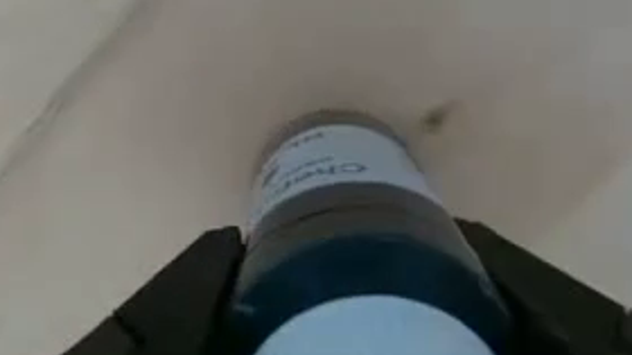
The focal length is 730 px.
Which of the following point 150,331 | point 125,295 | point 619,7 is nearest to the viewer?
point 150,331

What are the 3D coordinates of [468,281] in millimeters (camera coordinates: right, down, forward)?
(15, 10, 76)

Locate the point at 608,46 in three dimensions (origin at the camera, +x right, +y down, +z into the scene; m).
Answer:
(0.058, -0.026, 0.147)

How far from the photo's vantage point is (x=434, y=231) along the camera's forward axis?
82 mm

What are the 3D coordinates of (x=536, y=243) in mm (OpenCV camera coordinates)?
(46, 13, 159)

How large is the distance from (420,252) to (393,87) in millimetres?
78

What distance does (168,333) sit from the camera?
0.236 feet

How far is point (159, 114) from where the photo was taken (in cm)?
15.3

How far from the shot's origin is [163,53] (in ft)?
0.49

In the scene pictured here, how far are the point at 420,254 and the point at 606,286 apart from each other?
0.10 meters

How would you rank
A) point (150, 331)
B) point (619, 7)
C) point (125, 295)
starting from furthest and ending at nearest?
point (125, 295), point (619, 7), point (150, 331)

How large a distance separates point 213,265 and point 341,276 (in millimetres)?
21

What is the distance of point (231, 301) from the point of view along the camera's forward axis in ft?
0.26

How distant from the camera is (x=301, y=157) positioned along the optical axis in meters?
0.12

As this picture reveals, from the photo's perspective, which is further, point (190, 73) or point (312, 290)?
point (190, 73)

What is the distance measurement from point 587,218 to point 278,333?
103 millimetres

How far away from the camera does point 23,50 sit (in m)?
0.15

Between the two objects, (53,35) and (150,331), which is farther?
(53,35)

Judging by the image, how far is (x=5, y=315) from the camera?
168 mm

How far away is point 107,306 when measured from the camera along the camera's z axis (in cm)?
16.6

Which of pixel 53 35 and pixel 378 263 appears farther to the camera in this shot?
pixel 53 35

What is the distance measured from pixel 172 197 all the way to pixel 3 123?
0.04m
